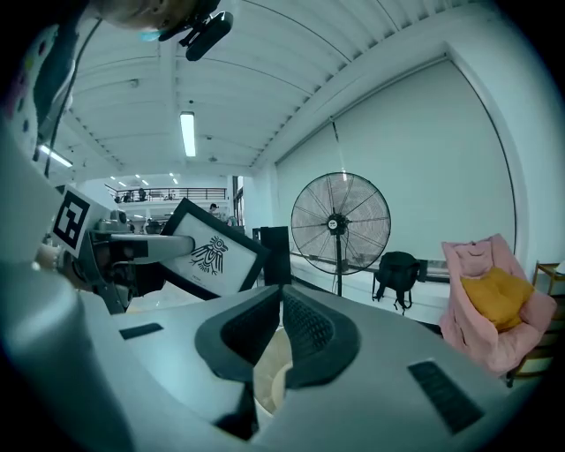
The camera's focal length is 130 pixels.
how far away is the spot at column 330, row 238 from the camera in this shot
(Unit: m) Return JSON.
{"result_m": 1.06}
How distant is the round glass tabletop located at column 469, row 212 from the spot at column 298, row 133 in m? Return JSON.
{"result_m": null}
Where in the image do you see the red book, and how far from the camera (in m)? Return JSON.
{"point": null, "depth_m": null}
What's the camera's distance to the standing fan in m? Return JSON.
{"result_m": 0.98}
